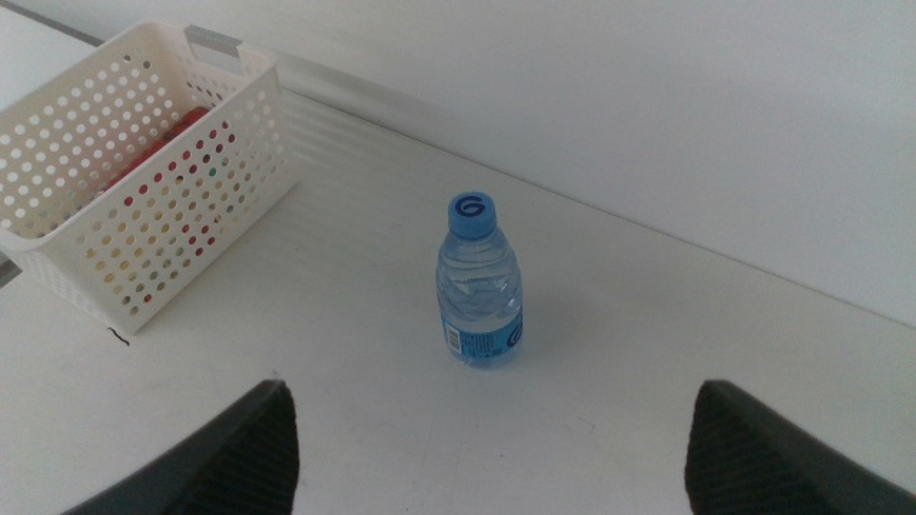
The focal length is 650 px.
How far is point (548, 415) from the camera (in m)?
0.492
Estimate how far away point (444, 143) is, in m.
0.697
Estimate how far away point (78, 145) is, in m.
0.626
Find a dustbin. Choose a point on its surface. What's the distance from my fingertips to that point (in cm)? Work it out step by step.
Where the fingertips would meet: at (488, 435), depth ≈ 11.9 cm
Dustbin: at (143, 172), depth ≈ 49.2 cm
Forward = object depth − fingertip depth = 49.2 − 11.9 = 37.3 cm
Right of the fingertips ≈ -23.9 cm
Down from the fingertips ≈ -9.9 cm
Total distance = √(forward² + right² + down²) = √(37.3² + (-23.9)² + (-9.9)²) = 45.4 cm
